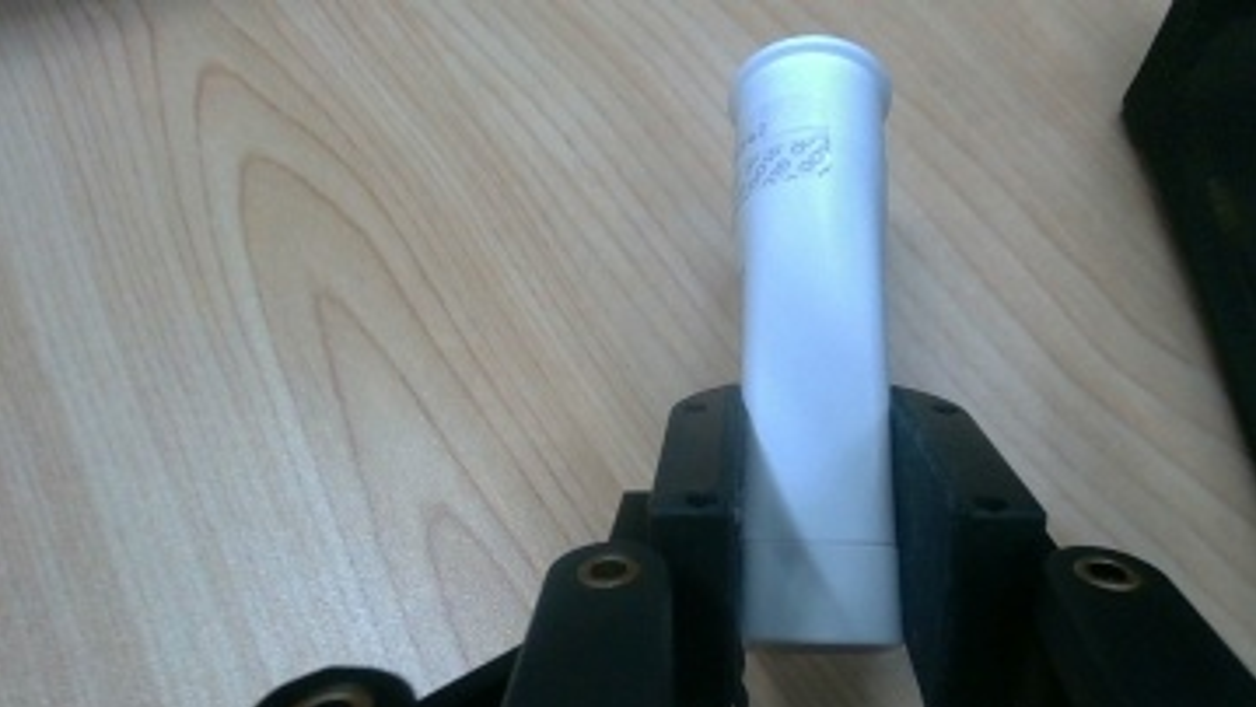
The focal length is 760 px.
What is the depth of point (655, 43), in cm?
17.2
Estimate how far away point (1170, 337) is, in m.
0.145
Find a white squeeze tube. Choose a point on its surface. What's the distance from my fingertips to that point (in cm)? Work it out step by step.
Where the fingertips would meet: pixel (797, 463), depth ≈ 11.2 cm
White squeeze tube: pixel (813, 89), depth ≈ 11.4 cm
Ahead = object depth - fingertip depth = 11.4 - 11.2 = 0.2 cm
Right of the fingertips ≈ 0.3 cm
Down from the fingertips ≈ -5.6 cm
Distance = √(ahead² + right² + down²) = √(0.2² + 0.3² + (-5.6)²) = 5.6 cm
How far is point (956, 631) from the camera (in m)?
0.076
